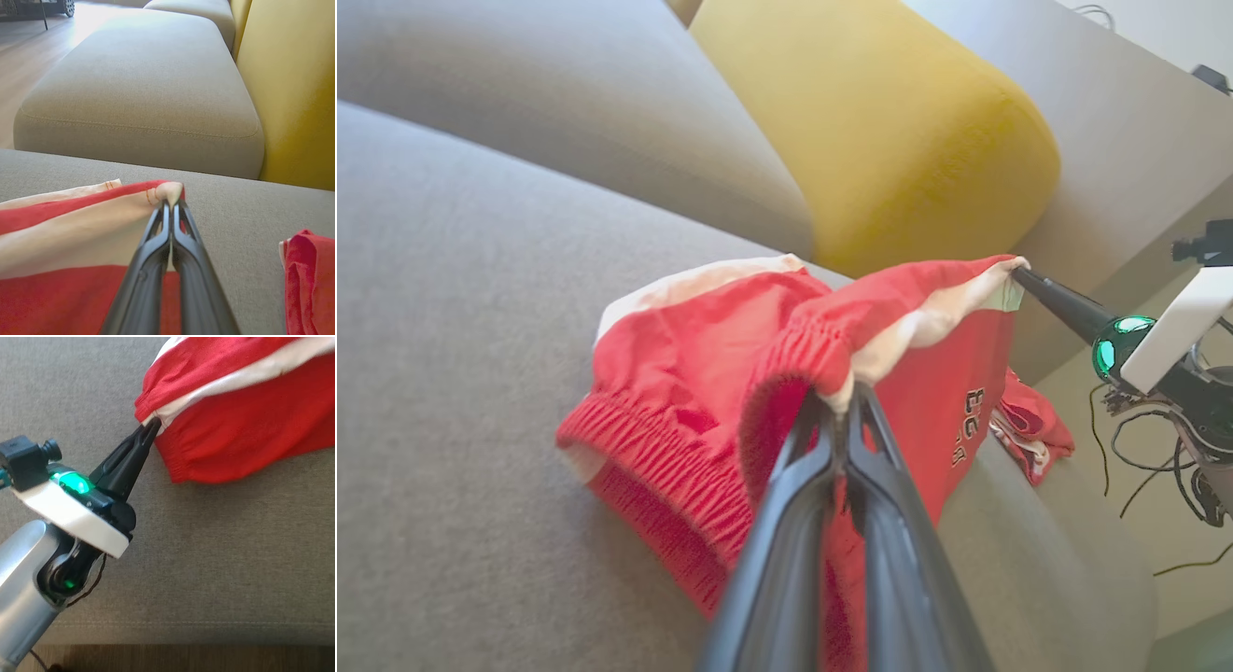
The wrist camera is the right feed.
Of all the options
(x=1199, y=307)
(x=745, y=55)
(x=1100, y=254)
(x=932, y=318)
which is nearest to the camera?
(x=932, y=318)

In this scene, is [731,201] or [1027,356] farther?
[1027,356]

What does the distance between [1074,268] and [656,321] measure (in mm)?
812

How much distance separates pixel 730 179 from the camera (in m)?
0.62

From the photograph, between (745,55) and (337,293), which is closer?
(337,293)

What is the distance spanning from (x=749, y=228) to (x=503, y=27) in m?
0.33

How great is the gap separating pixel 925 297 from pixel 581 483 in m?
0.14

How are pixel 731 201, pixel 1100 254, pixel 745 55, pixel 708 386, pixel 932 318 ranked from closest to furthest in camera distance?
1. pixel 932 318
2. pixel 708 386
3. pixel 731 201
4. pixel 1100 254
5. pixel 745 55

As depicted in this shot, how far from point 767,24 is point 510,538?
1.19 meters

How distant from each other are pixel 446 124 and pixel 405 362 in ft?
1.13

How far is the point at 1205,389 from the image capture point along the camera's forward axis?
0.760 ft

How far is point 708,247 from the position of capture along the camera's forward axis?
1.182 feet

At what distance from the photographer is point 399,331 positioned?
0.566ft

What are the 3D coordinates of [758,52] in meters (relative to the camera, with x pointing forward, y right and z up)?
(1.058, -0.058, 0.642)

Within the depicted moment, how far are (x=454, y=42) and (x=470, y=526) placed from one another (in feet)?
1.54

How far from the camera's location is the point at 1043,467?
41.2 centimetres

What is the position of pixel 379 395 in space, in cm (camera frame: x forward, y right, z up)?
(15.2, -12.8, -1.9)

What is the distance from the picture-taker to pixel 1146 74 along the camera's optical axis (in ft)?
2.36

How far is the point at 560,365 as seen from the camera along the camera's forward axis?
200mm

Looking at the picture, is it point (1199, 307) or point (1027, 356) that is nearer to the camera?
point (1199, 307)

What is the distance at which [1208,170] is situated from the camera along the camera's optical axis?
63.0cm

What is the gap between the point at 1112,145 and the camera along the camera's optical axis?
0.74 metres

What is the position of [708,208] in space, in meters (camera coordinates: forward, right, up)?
(0.594, -0.094, 0.160)
